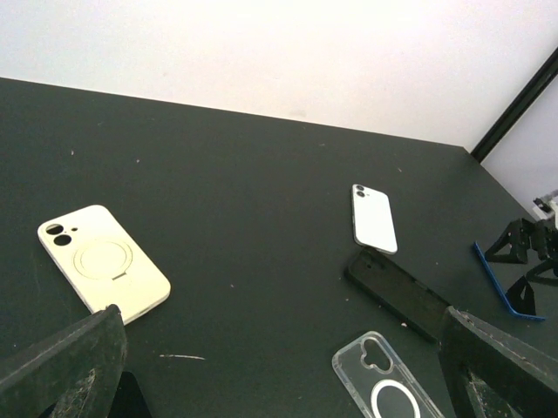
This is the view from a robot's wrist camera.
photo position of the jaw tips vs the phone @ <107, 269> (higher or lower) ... Lower.
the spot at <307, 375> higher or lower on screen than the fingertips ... Lower.
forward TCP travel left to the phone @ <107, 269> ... 21.9 cm.
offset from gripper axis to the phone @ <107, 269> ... 18.3 cm to the left, 13.5 cm down.
